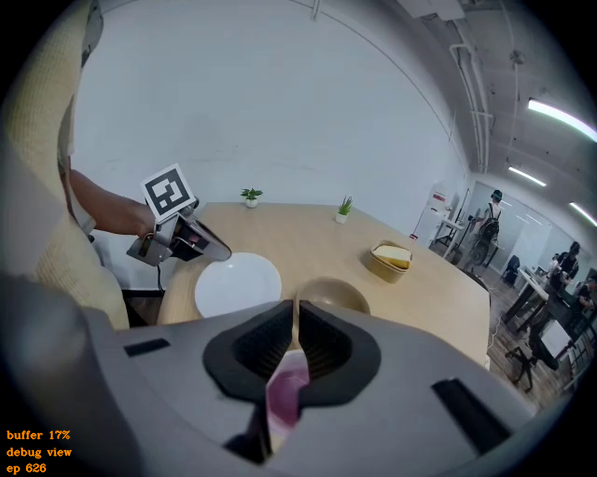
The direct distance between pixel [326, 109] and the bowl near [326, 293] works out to 99.0 centimetres.
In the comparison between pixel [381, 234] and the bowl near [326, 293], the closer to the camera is the bowl near [326, 293].
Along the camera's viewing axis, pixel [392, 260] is 32.9 centimetres out.
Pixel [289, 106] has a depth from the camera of 61.7 centimetres.
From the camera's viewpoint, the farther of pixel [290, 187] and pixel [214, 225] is pixel [290, 187].
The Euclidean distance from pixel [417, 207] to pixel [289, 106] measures 215.1 centimetres.
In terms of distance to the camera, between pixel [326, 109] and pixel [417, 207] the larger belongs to pixel [417, 207].
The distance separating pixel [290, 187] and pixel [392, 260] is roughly 69.5 centimetres.
